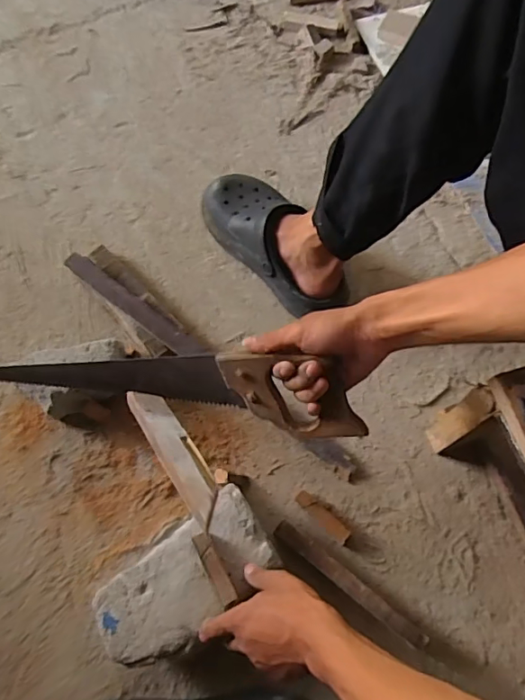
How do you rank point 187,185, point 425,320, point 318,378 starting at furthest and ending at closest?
point 187,185 → point 318,378 → point 425,320

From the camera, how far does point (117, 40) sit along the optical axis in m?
0.957

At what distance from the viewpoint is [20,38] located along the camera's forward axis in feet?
3.205

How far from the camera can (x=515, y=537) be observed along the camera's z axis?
64.3 centimetres

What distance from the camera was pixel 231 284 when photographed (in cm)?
77.7

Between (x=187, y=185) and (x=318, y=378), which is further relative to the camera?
(x=187, y=185)

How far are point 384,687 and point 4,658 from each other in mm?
480

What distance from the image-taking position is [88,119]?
2.989 ft

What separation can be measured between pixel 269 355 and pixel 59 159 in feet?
1.973

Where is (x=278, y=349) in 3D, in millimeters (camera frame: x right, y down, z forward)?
(15, 0, 497)

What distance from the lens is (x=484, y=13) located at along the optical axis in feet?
1.333

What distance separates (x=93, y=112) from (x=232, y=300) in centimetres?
46.2

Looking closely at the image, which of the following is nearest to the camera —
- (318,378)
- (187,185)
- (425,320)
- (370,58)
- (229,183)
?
(425,320)

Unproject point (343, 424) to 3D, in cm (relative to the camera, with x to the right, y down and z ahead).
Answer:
(8.1, 7.5, 51.3)

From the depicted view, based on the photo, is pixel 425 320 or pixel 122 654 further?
pixel 122 654

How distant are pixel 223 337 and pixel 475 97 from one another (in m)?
0.426

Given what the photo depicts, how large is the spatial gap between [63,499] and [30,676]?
0.659 feet

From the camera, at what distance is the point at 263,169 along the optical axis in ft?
2.827

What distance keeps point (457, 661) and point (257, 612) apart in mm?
264

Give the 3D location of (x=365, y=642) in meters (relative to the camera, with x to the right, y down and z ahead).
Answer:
(0.078, 0.224, 0.388)

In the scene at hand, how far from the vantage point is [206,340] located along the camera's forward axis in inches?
29.13

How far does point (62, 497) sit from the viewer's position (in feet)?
2.155

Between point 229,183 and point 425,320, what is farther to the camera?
point 229,183
